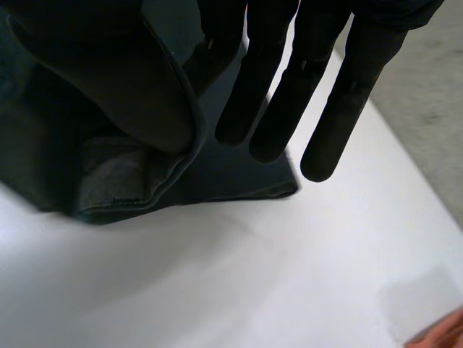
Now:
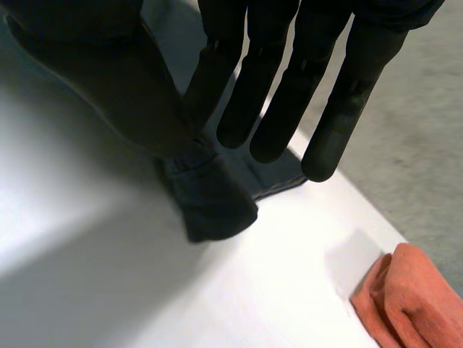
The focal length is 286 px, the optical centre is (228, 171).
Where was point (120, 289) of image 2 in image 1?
[167, 268]
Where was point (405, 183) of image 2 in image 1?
out of view
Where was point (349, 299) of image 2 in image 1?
[404, 344]
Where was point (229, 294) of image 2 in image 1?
[267, 301]
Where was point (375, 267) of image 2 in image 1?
[450, 319]
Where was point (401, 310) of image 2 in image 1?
out of view
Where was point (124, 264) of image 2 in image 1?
[176, 246]
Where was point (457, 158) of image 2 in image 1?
out of view
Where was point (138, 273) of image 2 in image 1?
[186, 258]
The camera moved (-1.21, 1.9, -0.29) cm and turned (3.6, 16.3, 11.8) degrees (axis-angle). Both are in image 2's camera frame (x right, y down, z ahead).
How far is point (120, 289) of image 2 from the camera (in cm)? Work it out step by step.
In image 1: (167, 268)
Lens distortion: small
With the camera's turn undone = (167, 268) rotated by (-3.6, -16.3, -11.8) degrees = (99, 320)
Parallax in y = 320 − 289 = 31 px
Pixels from centre = 320 − 171 = 149 px
Depth = (focal length × move down − pixels from centre × move ahead) / parallax = (286 × 1.9 − 149 × (-0.29)) / 31 = (543.4 − (-43.21)) / 31 = 586.61 / 31 = 18.9 cm
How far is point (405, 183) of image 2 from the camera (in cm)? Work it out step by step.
In image 1: out of view, so can't triangulate
Depth ≈ 62.6 cm
